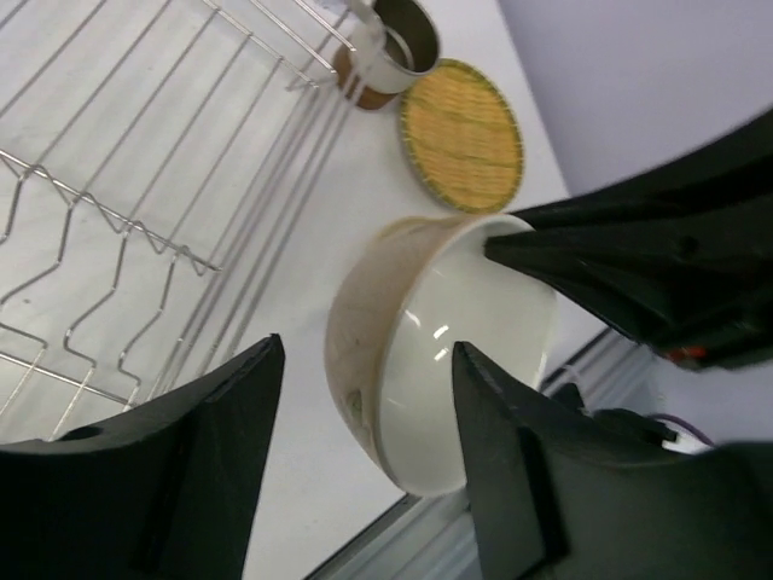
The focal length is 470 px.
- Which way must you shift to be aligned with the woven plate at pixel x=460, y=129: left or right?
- right
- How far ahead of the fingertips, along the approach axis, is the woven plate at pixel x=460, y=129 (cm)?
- 40.5 centimeters
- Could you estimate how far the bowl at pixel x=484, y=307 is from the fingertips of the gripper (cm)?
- 10.1 centimeters
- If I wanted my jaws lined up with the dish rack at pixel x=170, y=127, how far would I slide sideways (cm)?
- 16.5 centimeters to the left
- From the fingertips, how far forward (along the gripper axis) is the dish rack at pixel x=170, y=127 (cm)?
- 25.1 centimeters
